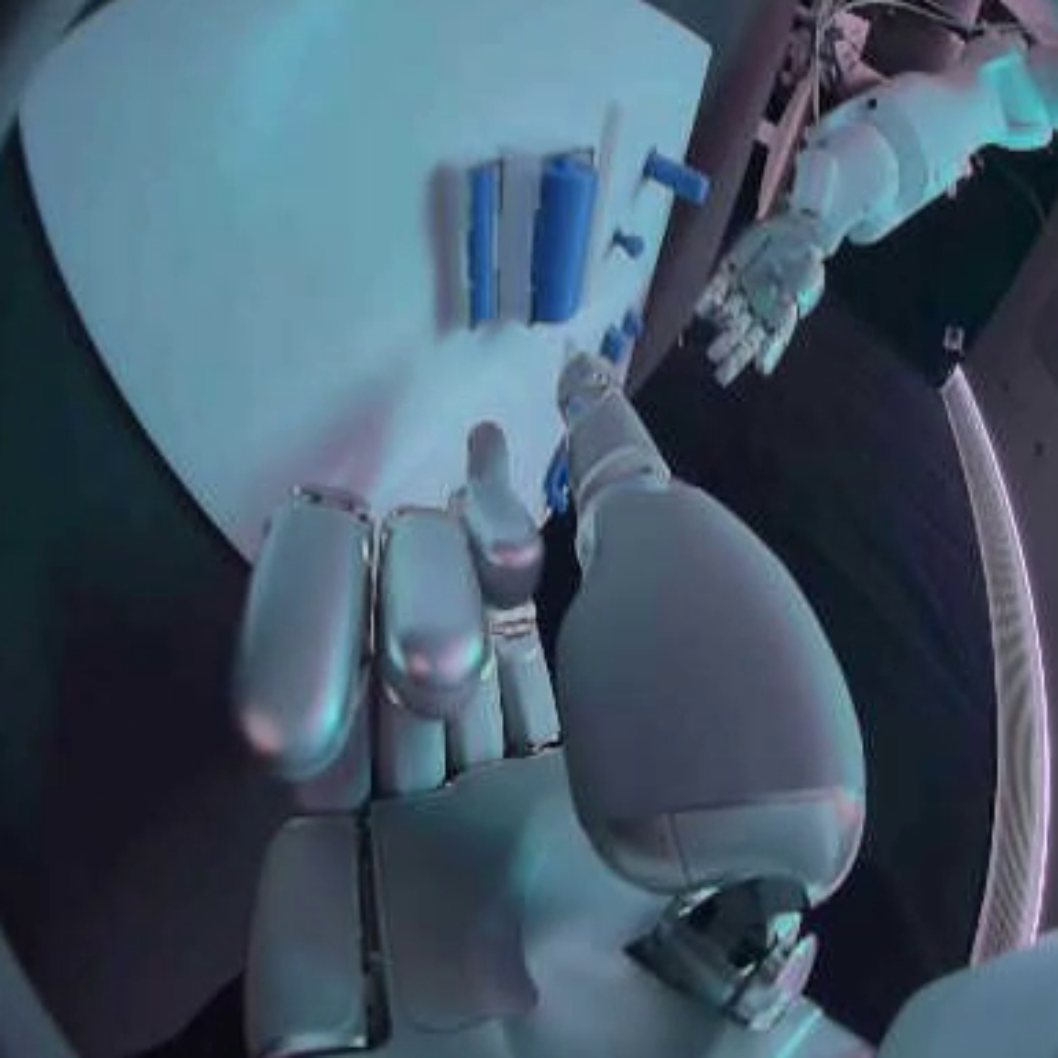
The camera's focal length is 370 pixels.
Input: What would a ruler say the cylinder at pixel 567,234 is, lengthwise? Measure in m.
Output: 0.064 meters
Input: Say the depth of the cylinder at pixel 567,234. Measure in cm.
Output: 14.0 centimeters
